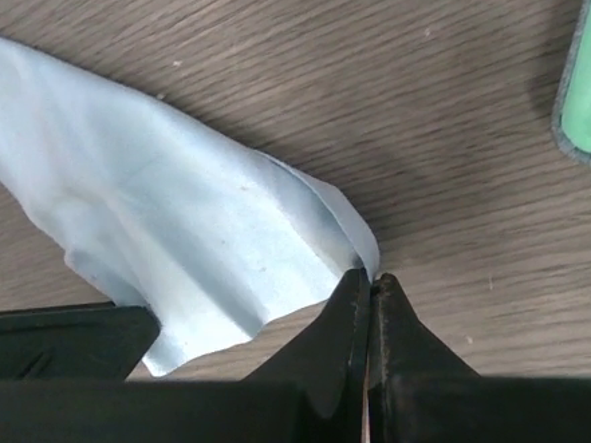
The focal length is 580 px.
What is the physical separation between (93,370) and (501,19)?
0.501 feet

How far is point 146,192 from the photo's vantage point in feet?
0.595

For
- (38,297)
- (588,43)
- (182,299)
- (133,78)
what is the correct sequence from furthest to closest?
(38,297) > (182,299) > (133,78) > (588,43)

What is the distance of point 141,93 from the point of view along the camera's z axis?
17.1 centimetres

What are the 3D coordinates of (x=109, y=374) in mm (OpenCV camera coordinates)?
(-57, 47, 190)

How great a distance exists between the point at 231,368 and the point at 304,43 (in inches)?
4.60

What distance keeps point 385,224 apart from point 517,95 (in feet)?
0.160

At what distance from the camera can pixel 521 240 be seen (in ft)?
0.461

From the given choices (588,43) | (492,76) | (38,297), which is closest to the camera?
(588,43)

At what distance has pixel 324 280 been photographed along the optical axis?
6.58 inches

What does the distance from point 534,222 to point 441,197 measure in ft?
0.078

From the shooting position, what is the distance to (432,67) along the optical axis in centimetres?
13.3

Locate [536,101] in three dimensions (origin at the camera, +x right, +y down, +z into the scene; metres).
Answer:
(0.055, -0.028, 0.126)

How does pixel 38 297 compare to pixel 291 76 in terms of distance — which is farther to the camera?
pixel 38 297

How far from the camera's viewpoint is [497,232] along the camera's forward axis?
0.142 meters

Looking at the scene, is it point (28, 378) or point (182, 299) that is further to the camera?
point (182, 299)

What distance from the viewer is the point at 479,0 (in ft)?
0.403

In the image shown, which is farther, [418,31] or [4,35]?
[4,35]

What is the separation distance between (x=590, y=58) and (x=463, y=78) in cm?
3.1

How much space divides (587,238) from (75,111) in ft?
0.482

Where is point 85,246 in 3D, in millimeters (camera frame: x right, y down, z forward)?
(-68, 8, 202)

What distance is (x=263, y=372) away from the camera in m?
0.086

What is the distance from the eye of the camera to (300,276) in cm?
17.1
